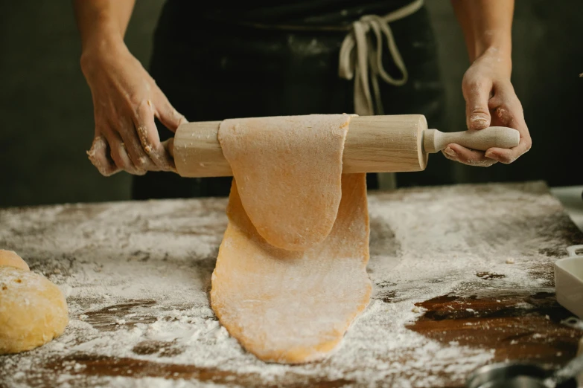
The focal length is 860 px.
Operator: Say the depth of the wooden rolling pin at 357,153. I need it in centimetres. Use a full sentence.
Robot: From where the picture was taken, the wooden rolling pin at 357,153 is about 92.1 centimetres away.
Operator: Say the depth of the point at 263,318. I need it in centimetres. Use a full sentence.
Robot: From where the picture was taken, the point at 263,318 is about 86.5 centimetres away.
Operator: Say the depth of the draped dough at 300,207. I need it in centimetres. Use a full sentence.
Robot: From where the picture was taken, the draped dough at 300,207 is about 94.8 centimetres away.
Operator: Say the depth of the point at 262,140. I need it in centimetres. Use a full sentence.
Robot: From where the picture was taken, the point at 262,140 is about 93.9 centimetres away.
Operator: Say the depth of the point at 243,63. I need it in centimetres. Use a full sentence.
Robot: From where the picture was taken, the point at 243,63 is about 126.1 centimetres away.
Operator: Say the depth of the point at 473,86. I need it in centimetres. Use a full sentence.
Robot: From where the picture was taken, the point at 473,86 is about 94.7 centimetres away.
